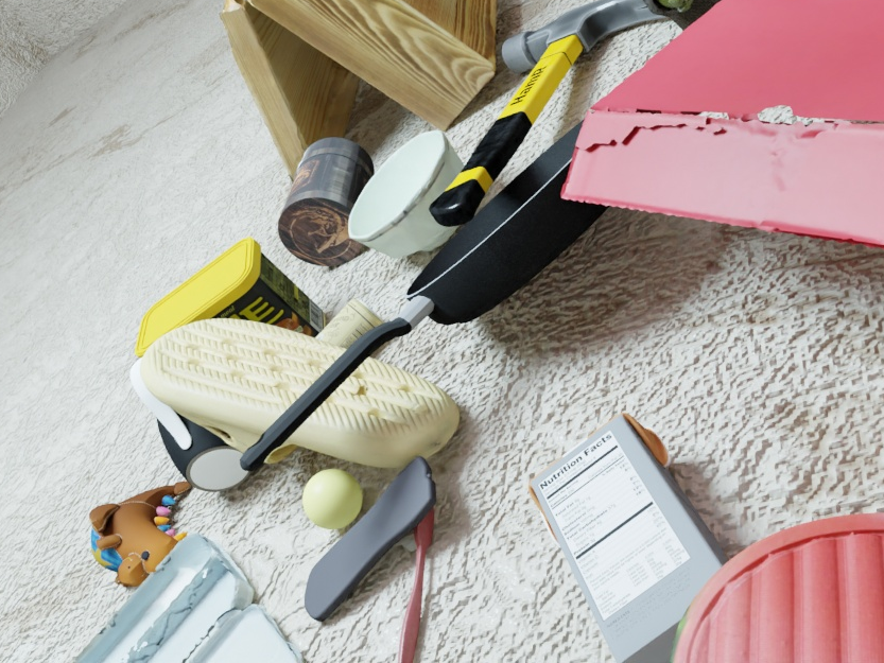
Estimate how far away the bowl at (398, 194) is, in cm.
82.9
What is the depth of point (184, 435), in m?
0.73
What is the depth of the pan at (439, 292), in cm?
64.4
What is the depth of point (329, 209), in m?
0.91
